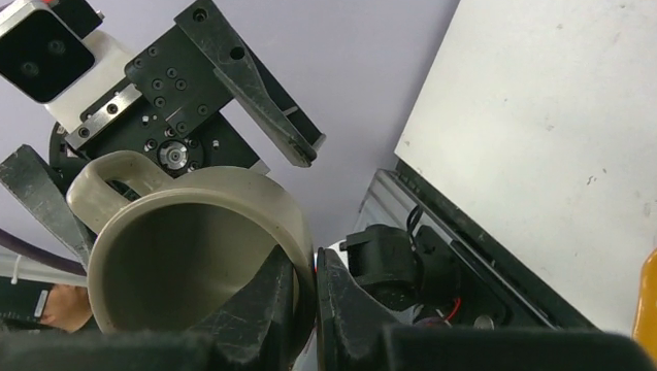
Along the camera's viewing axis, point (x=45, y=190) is 21.5 centimetres out.
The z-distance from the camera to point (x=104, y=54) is 25.1 centimetres.
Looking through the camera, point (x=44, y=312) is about 83.1 centimetres away.
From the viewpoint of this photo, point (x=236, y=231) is 16.9 centimetres away.
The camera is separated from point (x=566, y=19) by 51.2 centimetres.
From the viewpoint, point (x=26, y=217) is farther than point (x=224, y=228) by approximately 50.4 centimetres.
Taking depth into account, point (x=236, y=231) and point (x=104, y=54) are 15.5 centimetres apart.
